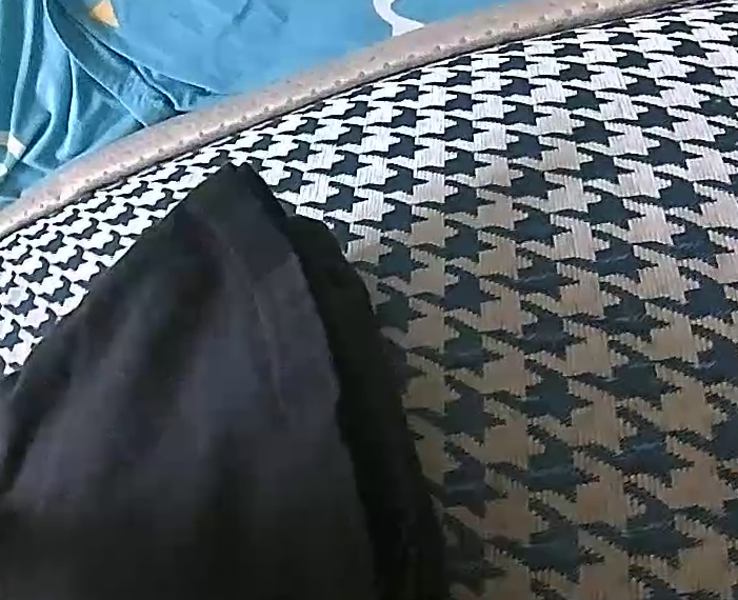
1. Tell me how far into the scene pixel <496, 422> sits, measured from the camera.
Roughly 20.8 cm.
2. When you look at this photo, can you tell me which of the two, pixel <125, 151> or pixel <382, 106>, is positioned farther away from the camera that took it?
Pixel <125, 151>.
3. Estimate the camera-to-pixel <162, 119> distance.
Roughly 41.6 cm.
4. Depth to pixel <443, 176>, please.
Roughly 28.6 cm.
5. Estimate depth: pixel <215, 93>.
Roughly 40.6 cm.
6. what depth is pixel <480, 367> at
Roughly 22.3 cm.
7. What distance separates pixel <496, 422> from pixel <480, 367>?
Roughly 2.0 cm.
